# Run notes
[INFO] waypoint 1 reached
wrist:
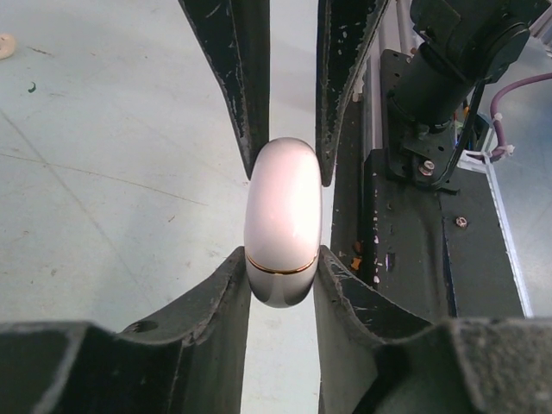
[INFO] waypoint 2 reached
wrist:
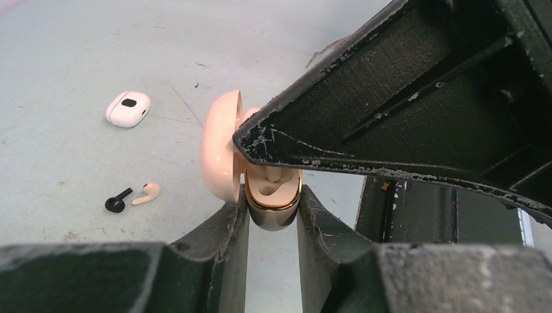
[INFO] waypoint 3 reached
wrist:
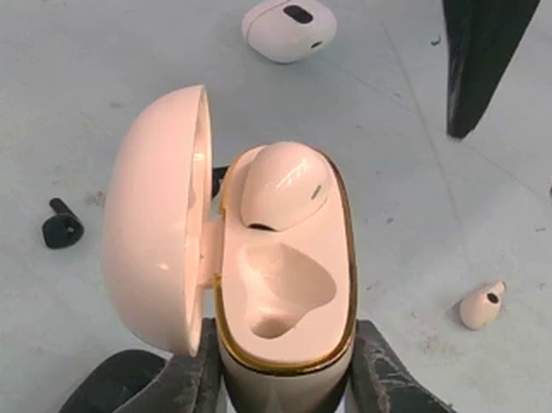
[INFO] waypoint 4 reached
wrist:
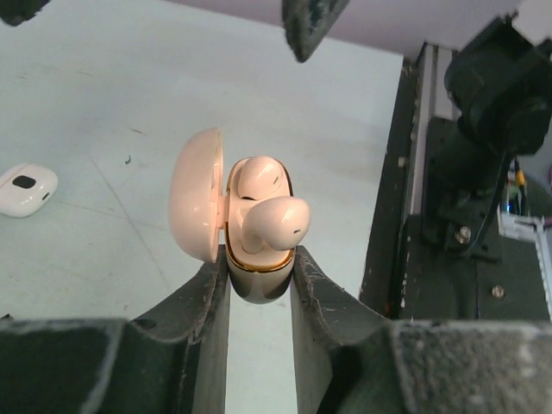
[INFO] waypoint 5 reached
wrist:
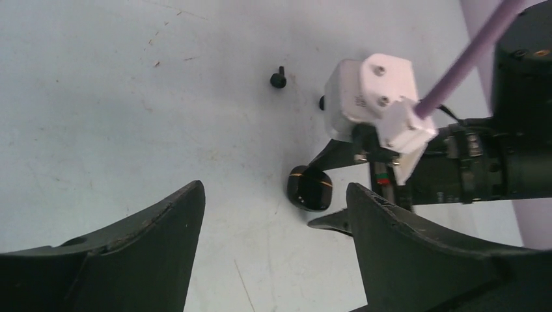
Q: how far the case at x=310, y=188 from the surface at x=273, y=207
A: I get 4.1 cm.
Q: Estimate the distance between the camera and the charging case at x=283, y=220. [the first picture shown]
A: Maybe 10.3 cm.
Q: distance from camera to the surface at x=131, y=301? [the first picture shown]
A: The depth is 21.9 cm.
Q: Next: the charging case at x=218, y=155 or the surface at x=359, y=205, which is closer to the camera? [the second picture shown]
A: Pretty sure it's the charging case at x=218, y=155.
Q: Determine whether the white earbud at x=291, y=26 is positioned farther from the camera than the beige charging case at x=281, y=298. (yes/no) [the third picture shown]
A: yes
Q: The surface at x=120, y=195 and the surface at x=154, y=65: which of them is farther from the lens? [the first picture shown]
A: Farther: the surface at x=154, y=65
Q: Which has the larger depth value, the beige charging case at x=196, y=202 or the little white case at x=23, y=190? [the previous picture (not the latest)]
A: The little white case sits farther back.
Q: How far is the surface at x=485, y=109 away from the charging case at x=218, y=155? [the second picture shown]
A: Just about 8.5 cm.
